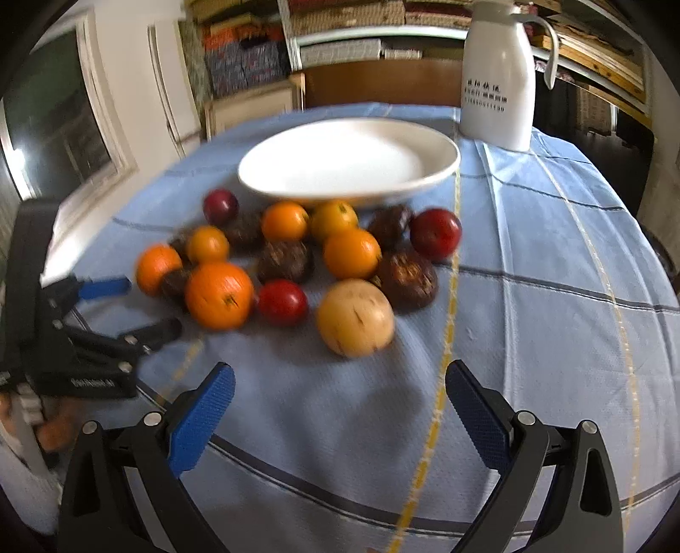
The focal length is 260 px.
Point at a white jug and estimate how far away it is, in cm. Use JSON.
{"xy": [489, 96], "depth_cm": 28.2}
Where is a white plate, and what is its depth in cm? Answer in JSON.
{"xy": [362, 162], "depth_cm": 30.0}
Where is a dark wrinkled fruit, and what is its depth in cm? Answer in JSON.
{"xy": [407, 277], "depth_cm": 15.1}
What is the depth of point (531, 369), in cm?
11.9
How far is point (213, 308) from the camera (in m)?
0.14
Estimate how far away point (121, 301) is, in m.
0.20
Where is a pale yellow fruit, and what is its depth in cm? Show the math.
Pixel: (355, 317)
Edge pixels: (337, 283), (371, 353)
Apparent span = √((371 - 337)² + (353 - 283)²) = 78 px
True span ≈ 4.1 cm
Distance from the camera = focal length · true span / apparent span = 260 · 4.1 / 78 = 13.7 cm
